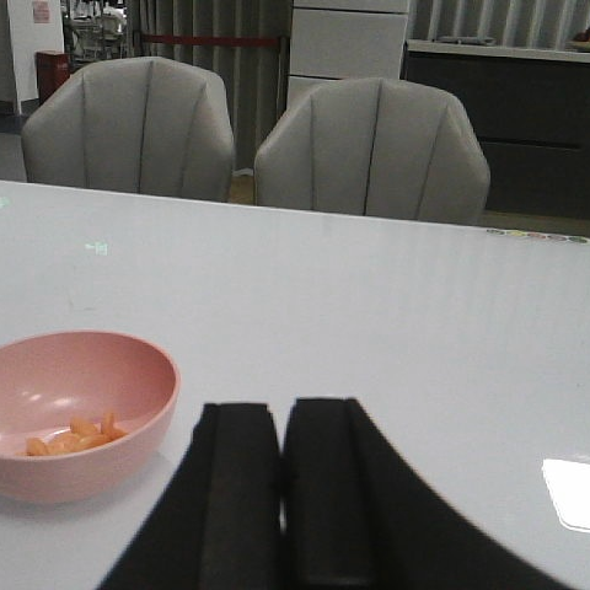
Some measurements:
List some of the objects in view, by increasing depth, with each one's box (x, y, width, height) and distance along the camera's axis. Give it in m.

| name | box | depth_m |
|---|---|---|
| gray upholstered chair | [254, 79, 235, 145] | 1.257 |
| gray upholstered chair | [22, 58, 212, 142] | 1.379 |

